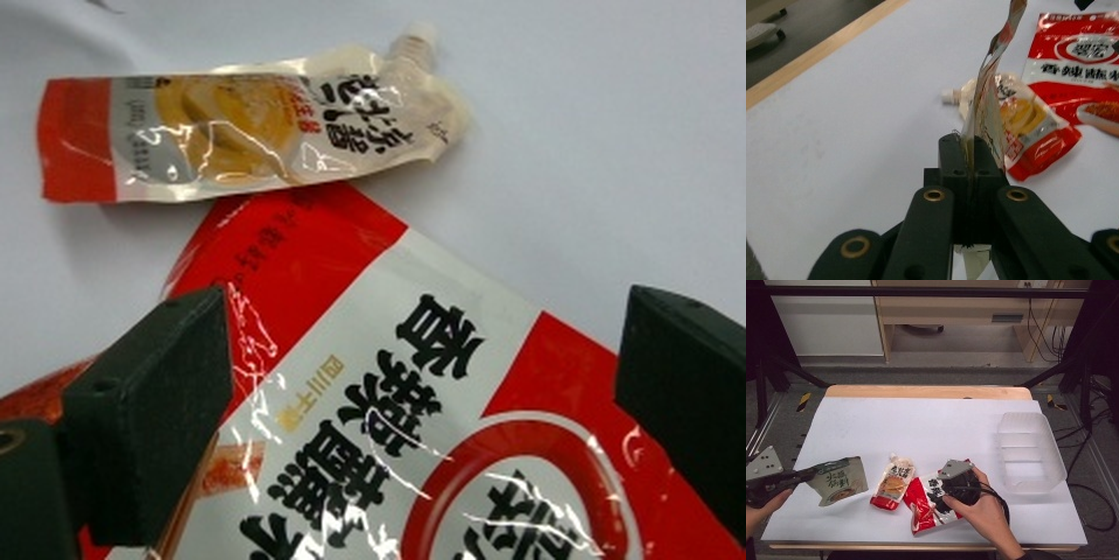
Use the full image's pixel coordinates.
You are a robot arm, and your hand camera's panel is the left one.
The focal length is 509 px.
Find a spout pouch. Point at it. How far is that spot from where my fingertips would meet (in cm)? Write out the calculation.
Where the fingertips would meet: pixel (421, 308), depth ≈ 11.2 cm
Spout pouch: pixel (250, 115), depth ≈ 18.3 cm
Ahead = object depth - fingertip depth = 18.3 - 11.2 = 7.1 cm
Right of the fingertips ≈ -5.6 cm
Down from the fingertips ≈ -6.6 cm
Straight-line distance = √(ahead² + right² + down²) = √(7.1² + (-5.6)² + (-6.6)²) = 11.2 cm
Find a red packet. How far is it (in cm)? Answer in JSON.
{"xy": [414, 421], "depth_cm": 15.3}
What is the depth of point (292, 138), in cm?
18.2
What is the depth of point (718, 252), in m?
0.21
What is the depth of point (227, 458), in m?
0.13
